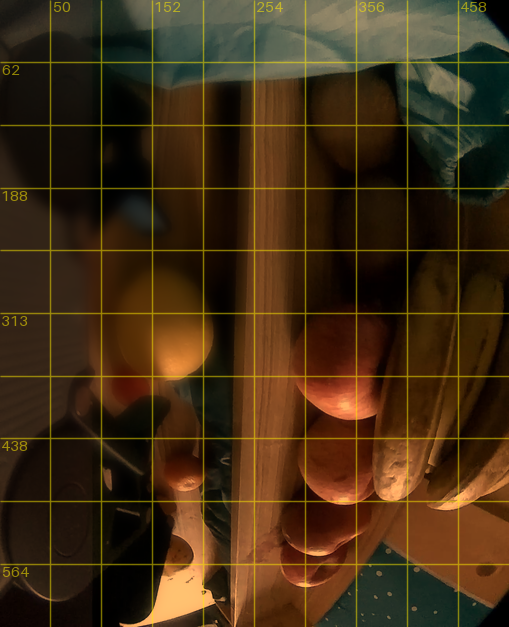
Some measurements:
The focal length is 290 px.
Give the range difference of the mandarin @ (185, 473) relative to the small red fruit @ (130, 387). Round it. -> ~3cm
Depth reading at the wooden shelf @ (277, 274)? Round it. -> ~14cm
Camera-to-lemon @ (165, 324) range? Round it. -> ~13cm
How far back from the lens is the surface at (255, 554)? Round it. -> ~20cm
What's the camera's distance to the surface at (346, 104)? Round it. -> ~10cm
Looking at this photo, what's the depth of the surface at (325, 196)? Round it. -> ~14cm
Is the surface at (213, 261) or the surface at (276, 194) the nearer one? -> the surface at (276, 194)
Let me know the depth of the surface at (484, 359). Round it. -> ~9cm
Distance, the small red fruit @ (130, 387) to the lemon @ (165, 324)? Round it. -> ~6cm
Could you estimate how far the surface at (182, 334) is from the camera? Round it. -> ~14cm
